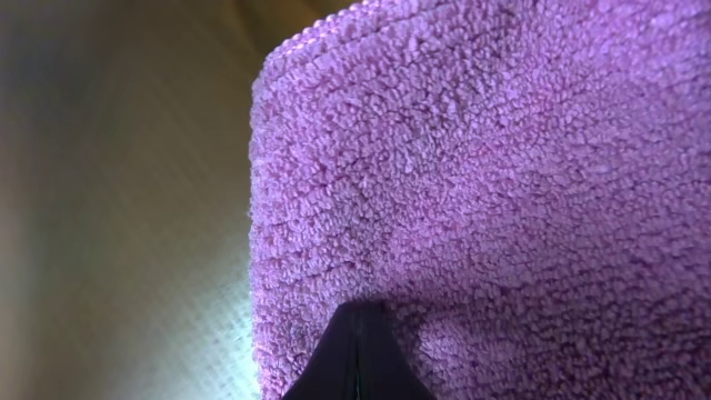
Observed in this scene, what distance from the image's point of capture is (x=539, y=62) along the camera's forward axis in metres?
0.082

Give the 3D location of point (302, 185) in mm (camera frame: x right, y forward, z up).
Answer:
(-14, 100, 4)

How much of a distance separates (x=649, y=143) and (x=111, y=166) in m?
0.163

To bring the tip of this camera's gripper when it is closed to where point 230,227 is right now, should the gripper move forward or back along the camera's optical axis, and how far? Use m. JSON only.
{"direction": "forward", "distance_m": 0.020}

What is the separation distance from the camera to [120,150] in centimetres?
13.1

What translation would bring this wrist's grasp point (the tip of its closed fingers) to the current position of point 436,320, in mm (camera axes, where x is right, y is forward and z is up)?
(21, -5, 4)

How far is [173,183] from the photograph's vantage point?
0.123 metres

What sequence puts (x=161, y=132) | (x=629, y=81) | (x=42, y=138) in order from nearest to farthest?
1. (x=629, y=81)
2. (x=161, y=132)
3. (x=42, y=138)

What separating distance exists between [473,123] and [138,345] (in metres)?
0.136

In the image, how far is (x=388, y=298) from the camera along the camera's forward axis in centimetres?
9.3

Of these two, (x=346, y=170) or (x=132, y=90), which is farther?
(x=132, y=90)

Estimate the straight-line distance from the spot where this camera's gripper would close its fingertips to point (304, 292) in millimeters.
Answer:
16

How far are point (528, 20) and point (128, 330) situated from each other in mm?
160

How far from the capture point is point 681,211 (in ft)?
0.245

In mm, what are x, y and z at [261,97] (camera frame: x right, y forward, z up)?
(-27, 106, 30)

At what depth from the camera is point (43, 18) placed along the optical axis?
0.476ft

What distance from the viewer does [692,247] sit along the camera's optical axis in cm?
7.4

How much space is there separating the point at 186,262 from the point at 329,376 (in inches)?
3.16

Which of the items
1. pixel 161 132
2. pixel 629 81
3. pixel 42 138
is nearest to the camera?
pixel 629 81

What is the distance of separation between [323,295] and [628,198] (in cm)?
7.5

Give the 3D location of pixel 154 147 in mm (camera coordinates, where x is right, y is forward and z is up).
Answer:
(-69, 125, 18)

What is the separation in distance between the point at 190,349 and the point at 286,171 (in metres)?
0.072

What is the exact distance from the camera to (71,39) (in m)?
0.139

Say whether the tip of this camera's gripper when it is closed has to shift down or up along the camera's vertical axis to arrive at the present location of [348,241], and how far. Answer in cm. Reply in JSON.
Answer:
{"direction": "up", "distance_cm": 2.3}

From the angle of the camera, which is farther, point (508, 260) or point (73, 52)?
point (73, 52)

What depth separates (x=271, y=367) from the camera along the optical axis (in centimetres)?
10.3
